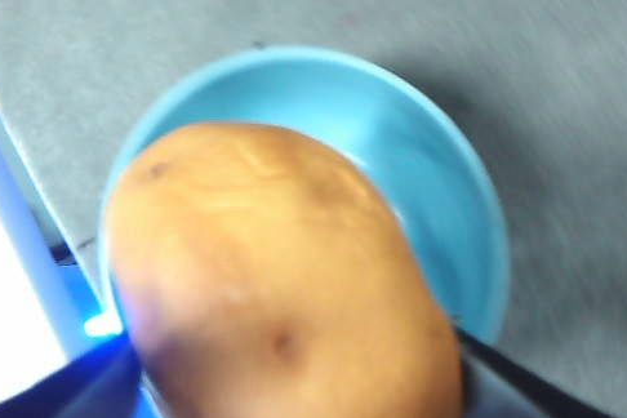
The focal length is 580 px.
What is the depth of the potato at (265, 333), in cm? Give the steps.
Actual size ≈ 4.7 cm
Edges: (157, 391), (412, 256)
Size in pixels = sqrt((412 - 157)^2 + (391 - 256)^2) = 289 px
Depth = focal length * actual size / size in pixels = 580 * 4.7 / 289 = 9.4 cm
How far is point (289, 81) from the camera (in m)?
0.191
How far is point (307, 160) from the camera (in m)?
0.101
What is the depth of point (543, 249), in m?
0.206
